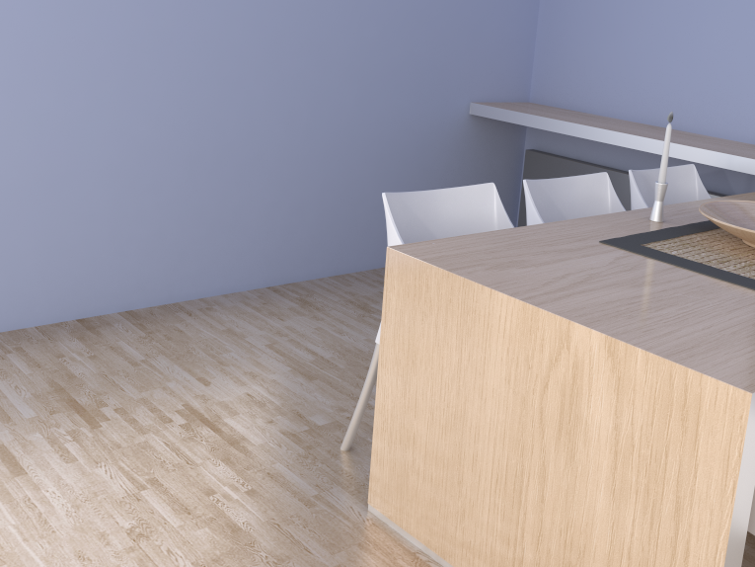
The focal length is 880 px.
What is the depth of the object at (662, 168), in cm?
273.5
